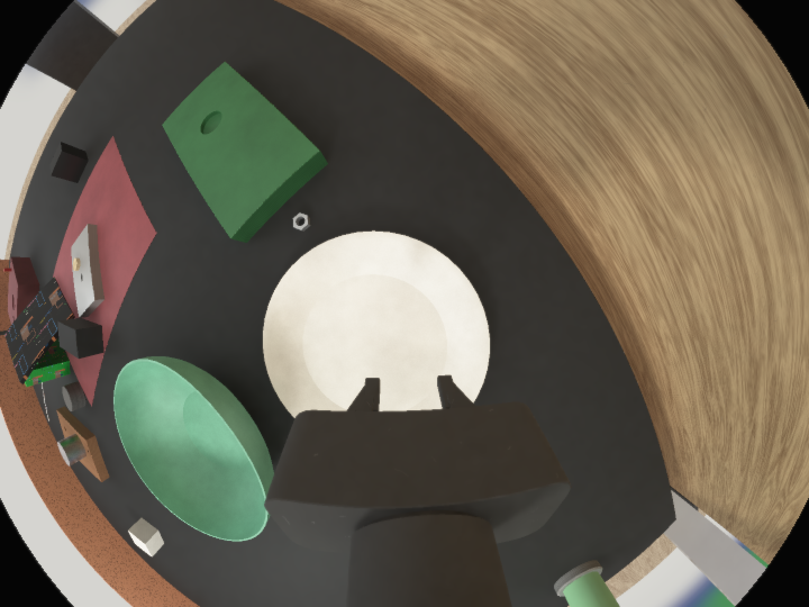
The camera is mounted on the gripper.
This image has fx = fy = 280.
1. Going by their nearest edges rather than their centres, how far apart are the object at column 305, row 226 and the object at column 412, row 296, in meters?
0.024
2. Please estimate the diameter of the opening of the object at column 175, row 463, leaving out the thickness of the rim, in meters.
0.188
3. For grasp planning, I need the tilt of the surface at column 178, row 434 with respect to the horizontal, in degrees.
34
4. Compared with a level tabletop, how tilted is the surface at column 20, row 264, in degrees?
90
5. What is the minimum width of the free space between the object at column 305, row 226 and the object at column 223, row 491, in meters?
0.140
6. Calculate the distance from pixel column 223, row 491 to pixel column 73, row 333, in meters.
0.285
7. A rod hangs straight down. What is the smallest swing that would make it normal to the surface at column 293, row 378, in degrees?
22
